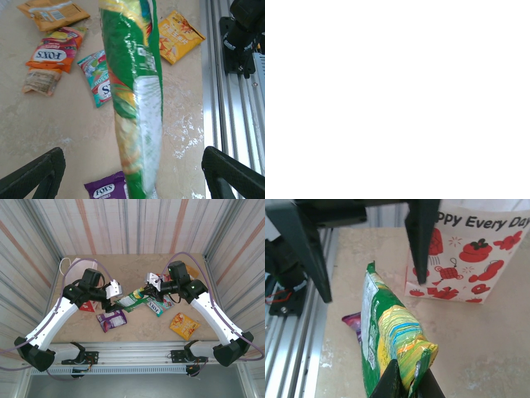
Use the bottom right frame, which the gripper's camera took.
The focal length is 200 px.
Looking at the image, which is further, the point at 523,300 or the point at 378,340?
the point at 523,300

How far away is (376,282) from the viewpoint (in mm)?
143

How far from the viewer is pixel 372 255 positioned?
602 mm

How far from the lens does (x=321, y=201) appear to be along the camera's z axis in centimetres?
15.4

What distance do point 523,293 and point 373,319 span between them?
54.8 centimetres

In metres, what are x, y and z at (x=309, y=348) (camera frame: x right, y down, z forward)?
(-0.188, 0.108, 0.426)

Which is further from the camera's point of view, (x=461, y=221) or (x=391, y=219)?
(x=391, y=219)

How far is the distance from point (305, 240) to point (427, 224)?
3.77 inches

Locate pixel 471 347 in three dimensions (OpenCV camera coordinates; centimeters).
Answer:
(16.5, 11.0, 43.3)

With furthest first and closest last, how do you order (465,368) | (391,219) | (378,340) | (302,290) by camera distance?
1. (391,219)
2. (302,290)
3. (465,368)
4. (378,340)

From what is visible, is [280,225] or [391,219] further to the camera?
[391,219]

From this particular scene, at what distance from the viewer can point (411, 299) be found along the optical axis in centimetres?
50.8

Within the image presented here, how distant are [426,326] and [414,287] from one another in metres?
0.097

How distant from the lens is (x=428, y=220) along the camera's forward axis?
6.38 inches

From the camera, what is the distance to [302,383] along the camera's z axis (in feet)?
1.249

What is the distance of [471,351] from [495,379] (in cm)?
7.2

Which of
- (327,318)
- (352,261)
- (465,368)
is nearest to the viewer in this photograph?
(465,368)

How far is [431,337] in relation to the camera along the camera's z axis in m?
0.445

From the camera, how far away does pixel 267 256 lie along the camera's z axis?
1.371 feet

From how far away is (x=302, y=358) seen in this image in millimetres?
412

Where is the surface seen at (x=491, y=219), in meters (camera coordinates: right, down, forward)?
(0.142, -0.120, 0.294)

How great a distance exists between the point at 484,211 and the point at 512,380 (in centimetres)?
33.4

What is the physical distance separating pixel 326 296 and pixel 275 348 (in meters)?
0.336
